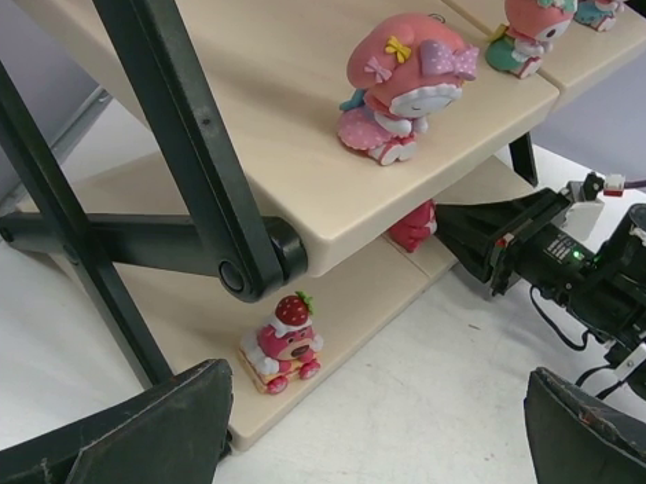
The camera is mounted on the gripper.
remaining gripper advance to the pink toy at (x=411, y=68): 0.094 meters
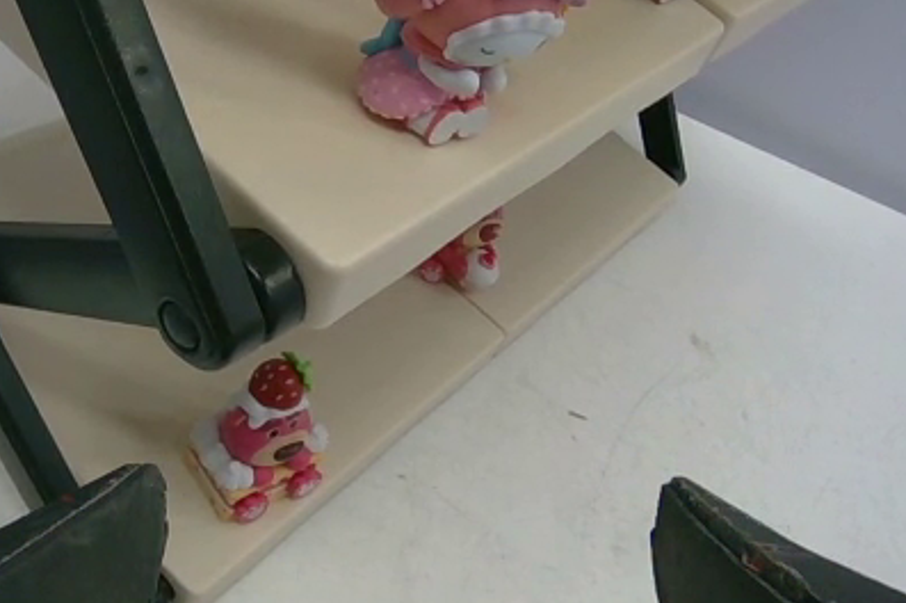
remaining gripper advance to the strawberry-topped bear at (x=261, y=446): 0.124 meters
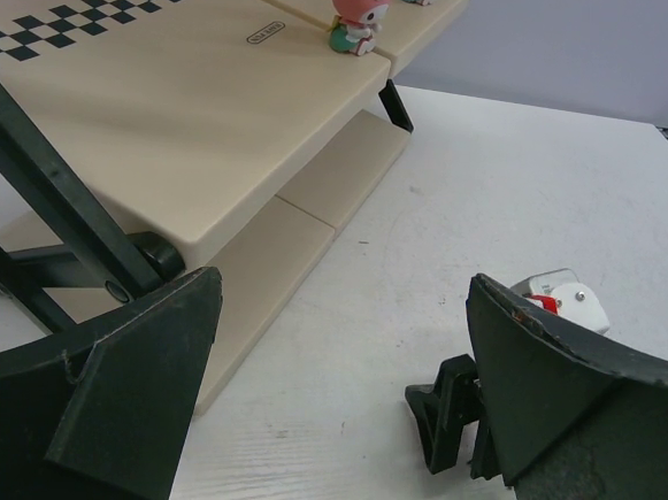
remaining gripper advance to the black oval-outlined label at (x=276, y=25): 0.255 meters
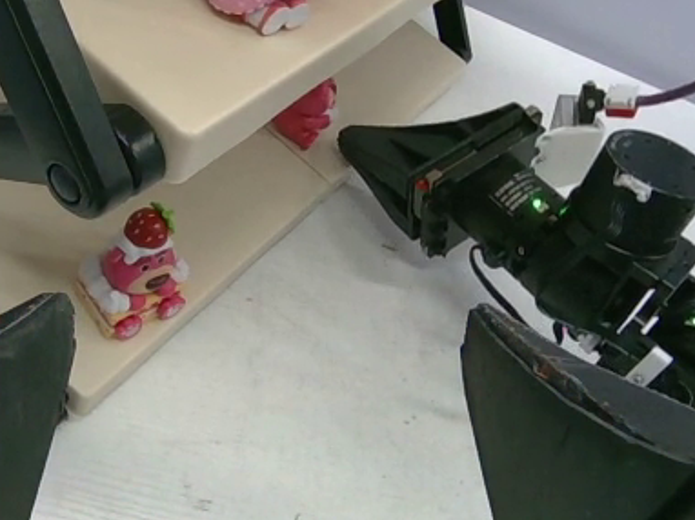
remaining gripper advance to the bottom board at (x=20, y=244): 0.154 meters
